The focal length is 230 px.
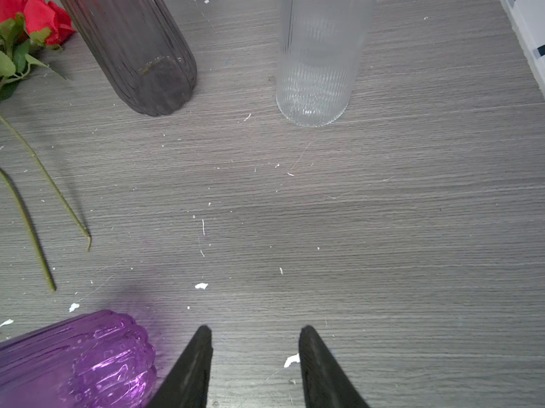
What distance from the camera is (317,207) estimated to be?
240mm

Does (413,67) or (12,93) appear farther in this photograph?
(12,93)

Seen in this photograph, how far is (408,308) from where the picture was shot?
208mm

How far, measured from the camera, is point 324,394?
68 mm

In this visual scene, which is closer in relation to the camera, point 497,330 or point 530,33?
point 497,330

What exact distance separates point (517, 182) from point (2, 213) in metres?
0.572

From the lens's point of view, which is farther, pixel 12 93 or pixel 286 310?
pixel 12 93

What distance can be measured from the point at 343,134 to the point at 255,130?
0.329 ft

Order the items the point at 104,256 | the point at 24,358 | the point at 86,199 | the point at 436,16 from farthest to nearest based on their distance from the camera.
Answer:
the point at 436,16 → the point at 86,199 → the point at 104,256 → the point at 24,358

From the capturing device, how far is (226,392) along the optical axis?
0.198 meters

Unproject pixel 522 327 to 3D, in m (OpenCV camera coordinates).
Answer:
(0.207, 0.096, 0.199)

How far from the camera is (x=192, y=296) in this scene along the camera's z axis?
22.3 cm

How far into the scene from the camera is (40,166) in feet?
0.904

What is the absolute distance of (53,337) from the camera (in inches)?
6.26

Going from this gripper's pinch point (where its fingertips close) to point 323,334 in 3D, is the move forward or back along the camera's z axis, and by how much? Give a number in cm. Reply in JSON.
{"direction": "forward", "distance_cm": 11.2}

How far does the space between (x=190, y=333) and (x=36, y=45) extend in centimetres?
43.0

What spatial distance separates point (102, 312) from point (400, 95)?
1.230 ft

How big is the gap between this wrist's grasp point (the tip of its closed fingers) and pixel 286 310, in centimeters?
12.8

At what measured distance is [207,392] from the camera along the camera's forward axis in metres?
0.060

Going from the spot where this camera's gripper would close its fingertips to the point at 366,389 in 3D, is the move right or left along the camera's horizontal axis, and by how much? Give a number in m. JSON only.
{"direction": "right", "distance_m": 0.081}

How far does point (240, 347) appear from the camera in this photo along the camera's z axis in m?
0.208

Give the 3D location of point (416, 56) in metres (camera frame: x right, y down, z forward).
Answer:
(0.174, -0.167, 0.288)

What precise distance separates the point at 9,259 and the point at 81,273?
9.7cm

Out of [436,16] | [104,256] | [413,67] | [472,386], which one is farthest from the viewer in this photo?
[436,16]

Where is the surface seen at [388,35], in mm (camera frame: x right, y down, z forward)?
(147, -200, 300)

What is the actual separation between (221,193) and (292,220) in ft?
0.273

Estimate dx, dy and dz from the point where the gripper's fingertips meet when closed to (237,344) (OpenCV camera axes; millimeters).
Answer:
(-29, 70, 114)
